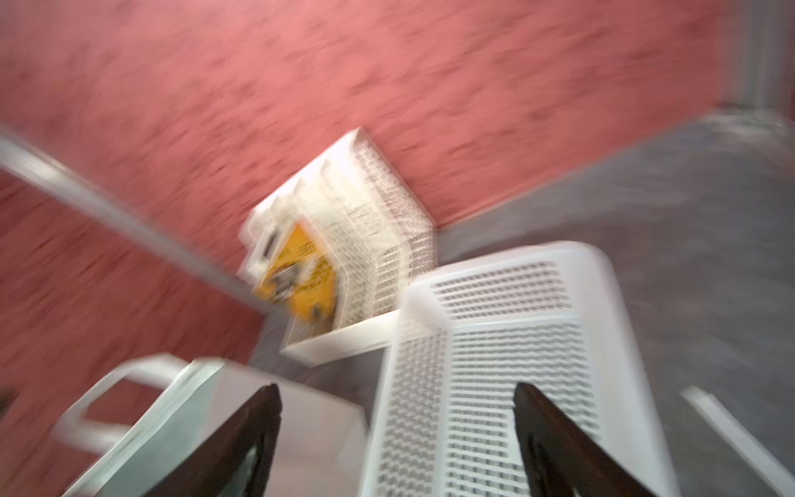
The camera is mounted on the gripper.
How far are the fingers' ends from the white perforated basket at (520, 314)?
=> 35.7 cm
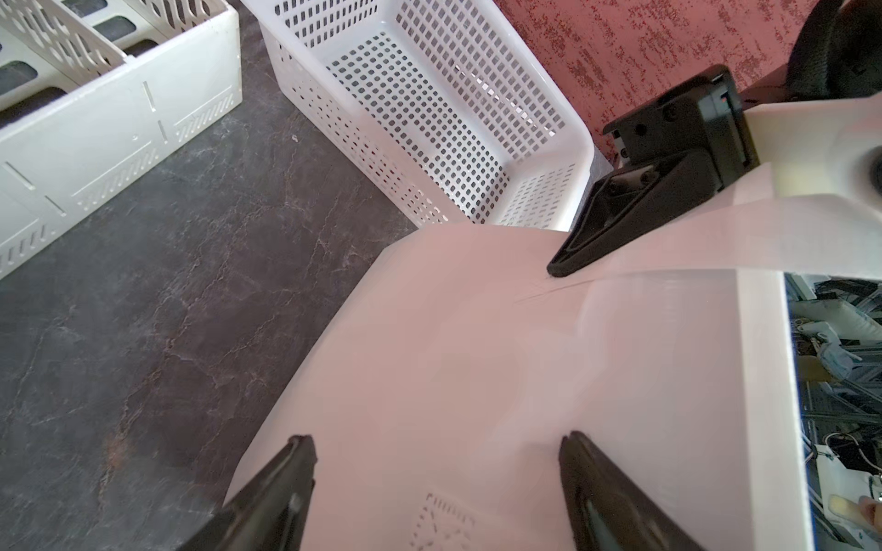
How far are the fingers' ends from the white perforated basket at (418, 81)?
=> 43.0 cm
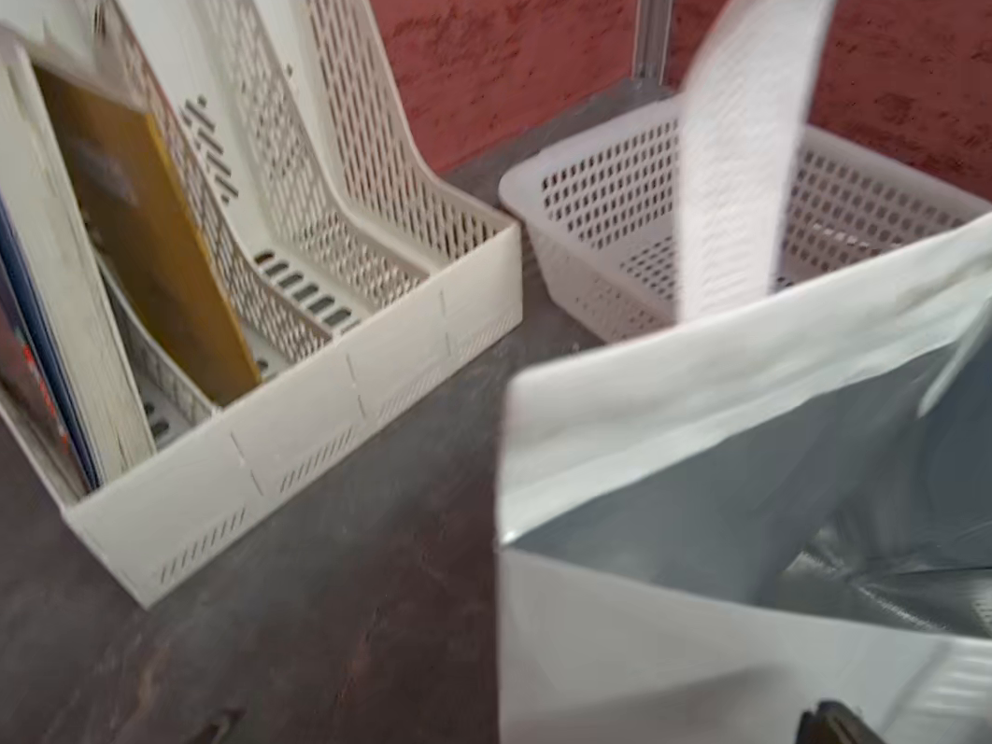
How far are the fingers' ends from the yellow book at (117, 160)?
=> 32.9 cm
